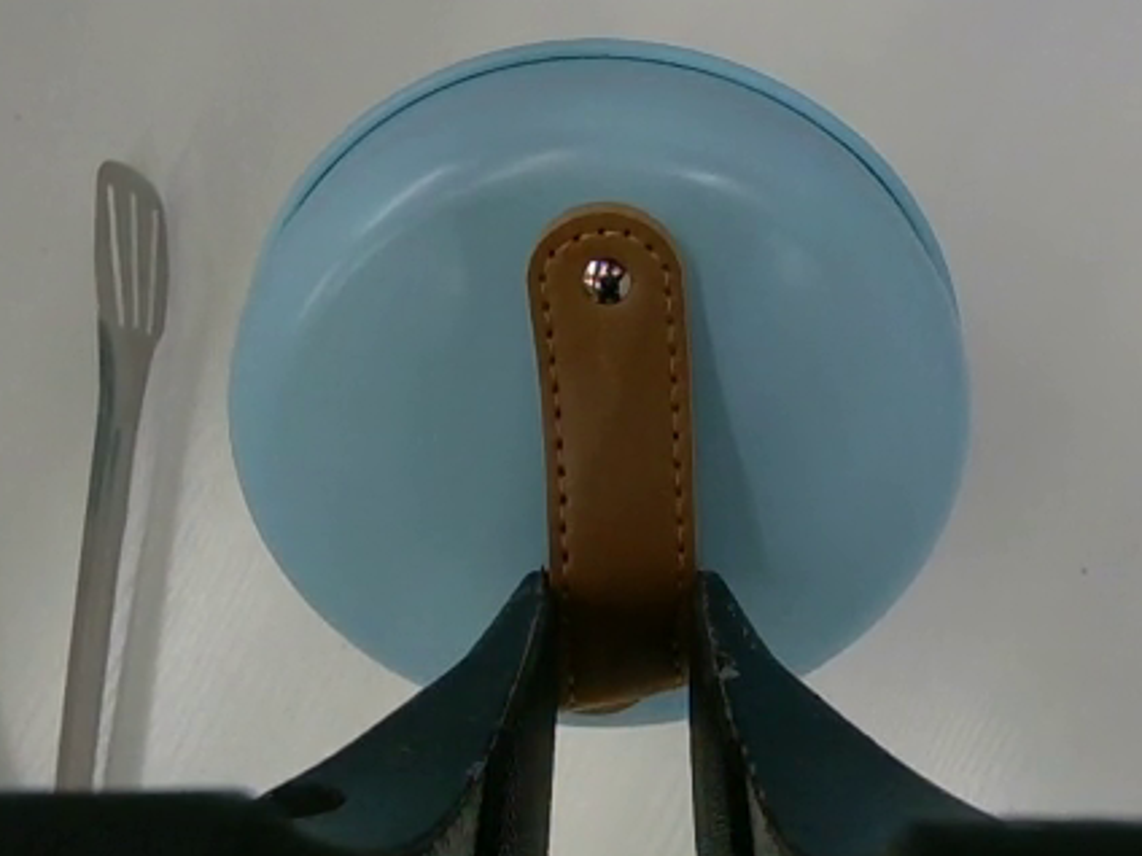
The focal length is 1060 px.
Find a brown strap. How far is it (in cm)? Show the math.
Position in the image: (604, 270)
Edges: (547, 461), (690, 450)
Size in the image = sqrt((690 - 547)**2 + (461 - 450)**2) = 143 px
Actual size ~ 1.9 cm
Distance = focal length * actual size / size in the image = 1060 * 1.9 / 143 = 14.1 cm
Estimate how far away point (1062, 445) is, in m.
0.36
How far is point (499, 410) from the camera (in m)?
0.15
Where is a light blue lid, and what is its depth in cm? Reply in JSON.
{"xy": [383, 380], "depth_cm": 14.8}
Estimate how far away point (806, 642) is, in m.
0.16
